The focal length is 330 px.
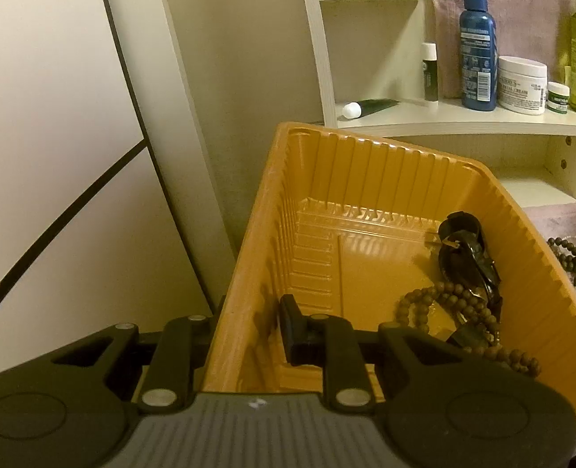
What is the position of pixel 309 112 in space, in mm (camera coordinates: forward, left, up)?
(398, -29, 152)

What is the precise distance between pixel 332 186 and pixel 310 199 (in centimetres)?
2.5

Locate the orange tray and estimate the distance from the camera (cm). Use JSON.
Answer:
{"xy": [261, 226], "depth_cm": 15.5}

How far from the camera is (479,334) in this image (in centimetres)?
18.3

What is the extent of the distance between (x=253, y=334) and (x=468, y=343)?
0.478 feet

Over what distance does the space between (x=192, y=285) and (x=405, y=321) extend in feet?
1.19

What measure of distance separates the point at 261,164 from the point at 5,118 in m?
0.33

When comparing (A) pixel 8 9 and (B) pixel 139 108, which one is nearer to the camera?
(A) pixel 8 9

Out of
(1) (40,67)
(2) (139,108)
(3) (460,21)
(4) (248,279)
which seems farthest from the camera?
(2) (139,108)

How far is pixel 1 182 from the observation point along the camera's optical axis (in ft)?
0.60

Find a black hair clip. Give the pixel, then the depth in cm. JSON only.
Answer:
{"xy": [465, 252], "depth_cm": 22.5}

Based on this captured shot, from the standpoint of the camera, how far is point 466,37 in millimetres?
271

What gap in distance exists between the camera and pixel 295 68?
36.4cm

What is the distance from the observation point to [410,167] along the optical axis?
30.4 centimetres

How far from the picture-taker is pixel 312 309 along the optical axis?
0.703ft

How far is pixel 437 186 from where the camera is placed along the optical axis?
30.9 cm

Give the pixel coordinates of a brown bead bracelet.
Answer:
[451, 306]

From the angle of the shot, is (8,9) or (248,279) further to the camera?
(8,9)

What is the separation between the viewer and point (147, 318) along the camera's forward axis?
37.6 cm

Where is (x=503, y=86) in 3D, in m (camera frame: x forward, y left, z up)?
(0.297, -0.255, 0.165)
